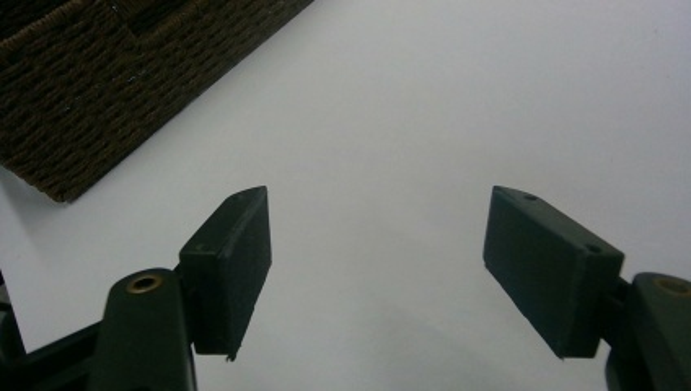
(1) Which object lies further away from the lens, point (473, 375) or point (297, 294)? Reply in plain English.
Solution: Depth comparison of point (473, 375) and point (297, 294): the farther is point (297, 294).
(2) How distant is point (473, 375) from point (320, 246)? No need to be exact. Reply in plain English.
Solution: The vector from point (320, 246) to point (473, 375) has a length of 10 cm.
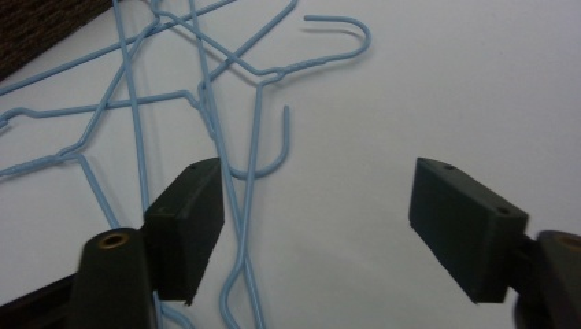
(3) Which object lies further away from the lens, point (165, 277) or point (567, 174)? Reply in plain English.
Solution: Depth comparison of point (165, 277) and point (567, 174): the farther is point (567, 174).
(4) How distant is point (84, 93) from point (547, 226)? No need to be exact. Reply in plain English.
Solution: The vector from point (547, 226) to point (84, 93) has a length of 34 cm.
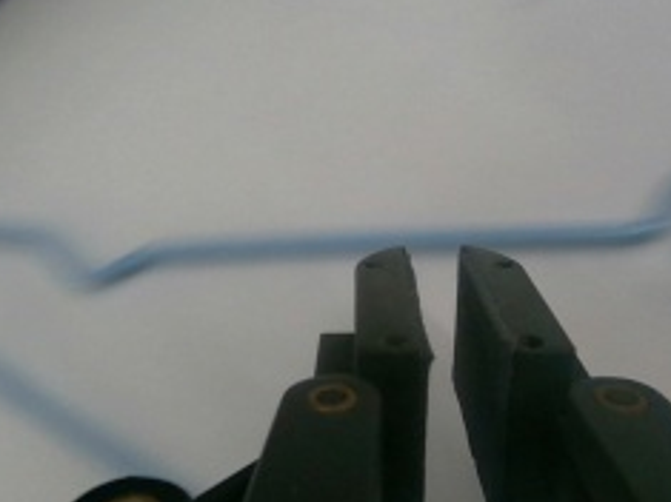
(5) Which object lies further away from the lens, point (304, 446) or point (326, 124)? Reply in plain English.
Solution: Depth comparison of point (304, 446) and point (326, 124): the farther is point (326, 124).
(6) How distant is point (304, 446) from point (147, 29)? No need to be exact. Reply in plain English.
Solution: The vector from point (147, 29) to point (304, 446) has a length of 18 cm.
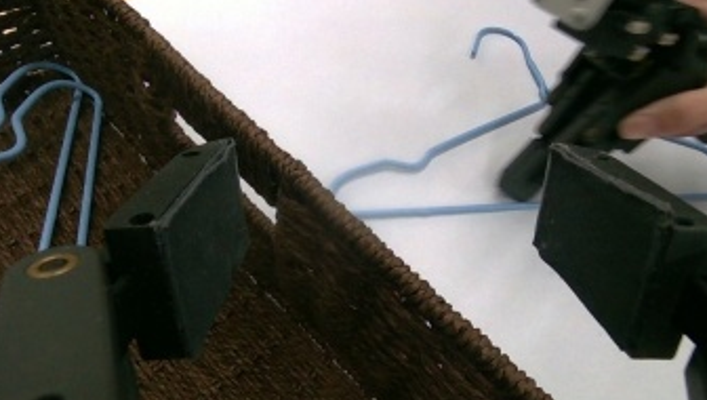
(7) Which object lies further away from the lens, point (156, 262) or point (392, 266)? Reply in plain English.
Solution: Depth comparison of point (156, 262) and point (392, 266): the farther is point (392, 266).
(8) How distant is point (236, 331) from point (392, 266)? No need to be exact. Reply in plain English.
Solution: The vector from point (392, 266) to point (236, 331) has a length of 13 cm.
